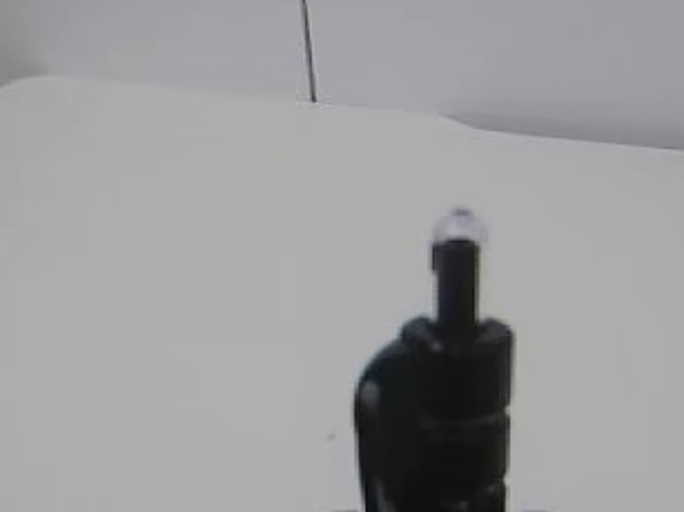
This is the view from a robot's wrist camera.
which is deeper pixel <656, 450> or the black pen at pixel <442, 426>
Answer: Pixel <656, 450> is further away.
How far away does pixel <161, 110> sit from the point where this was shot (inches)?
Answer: Looks like 38.7 inches.
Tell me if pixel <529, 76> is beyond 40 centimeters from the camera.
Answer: yep
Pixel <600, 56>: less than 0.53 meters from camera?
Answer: nope
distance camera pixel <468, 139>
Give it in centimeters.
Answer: Maybe 86.1 centimeters.
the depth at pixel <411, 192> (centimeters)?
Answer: 77.2 centimeters or so.
